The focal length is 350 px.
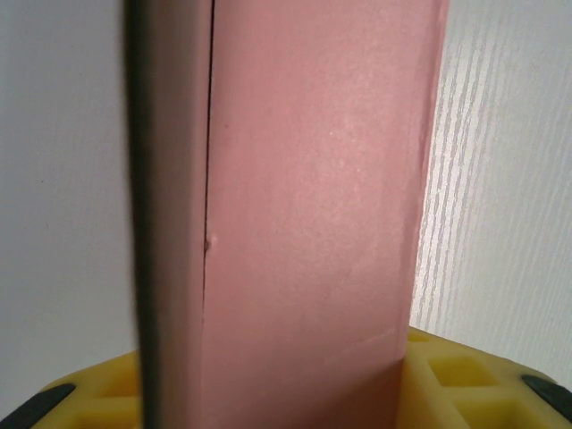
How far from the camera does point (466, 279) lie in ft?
0.56

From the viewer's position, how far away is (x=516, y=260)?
0.17m

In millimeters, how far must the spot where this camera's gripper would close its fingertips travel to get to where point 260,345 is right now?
33

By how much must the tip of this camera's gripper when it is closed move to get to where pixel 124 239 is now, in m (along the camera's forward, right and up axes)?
(0.067, -0.075, 0.023)

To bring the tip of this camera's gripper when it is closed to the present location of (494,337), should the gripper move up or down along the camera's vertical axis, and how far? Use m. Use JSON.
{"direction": "down", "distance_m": 0.028}

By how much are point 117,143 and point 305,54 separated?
0.13 metres

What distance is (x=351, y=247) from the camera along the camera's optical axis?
0.212ft

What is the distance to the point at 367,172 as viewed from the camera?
6.3cm

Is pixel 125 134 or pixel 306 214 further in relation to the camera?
pixel 125 134

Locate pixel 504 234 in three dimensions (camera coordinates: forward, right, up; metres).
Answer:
(0.171, 0.109, -0.010)

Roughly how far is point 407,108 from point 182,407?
68mm

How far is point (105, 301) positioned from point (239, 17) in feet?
0.50

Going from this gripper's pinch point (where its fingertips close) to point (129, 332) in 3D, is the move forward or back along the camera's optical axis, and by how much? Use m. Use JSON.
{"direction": "forward", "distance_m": 0.072}

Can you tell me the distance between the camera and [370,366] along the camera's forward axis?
0.226ft

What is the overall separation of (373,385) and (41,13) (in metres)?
0.19

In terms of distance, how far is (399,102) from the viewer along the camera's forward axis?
63 millimetres

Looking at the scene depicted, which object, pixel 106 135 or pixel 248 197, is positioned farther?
pixel 106 135

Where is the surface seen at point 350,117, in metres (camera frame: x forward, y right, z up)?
(0.061, 0.012, 0.017)

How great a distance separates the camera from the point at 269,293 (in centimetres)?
6.2

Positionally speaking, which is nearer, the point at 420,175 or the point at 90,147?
the point at 420,175

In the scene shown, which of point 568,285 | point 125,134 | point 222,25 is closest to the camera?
point 222,25

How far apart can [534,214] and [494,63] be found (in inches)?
2.98

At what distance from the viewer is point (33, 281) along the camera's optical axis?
0.16 metres

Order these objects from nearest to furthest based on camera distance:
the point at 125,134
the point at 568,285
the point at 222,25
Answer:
the point at 222,25, the point at 125,134, the point at 568,285

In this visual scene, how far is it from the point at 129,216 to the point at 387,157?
0.13 m

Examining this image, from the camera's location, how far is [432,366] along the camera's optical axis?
0.07 m

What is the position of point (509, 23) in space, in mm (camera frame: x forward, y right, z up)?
(159, 104, 88)
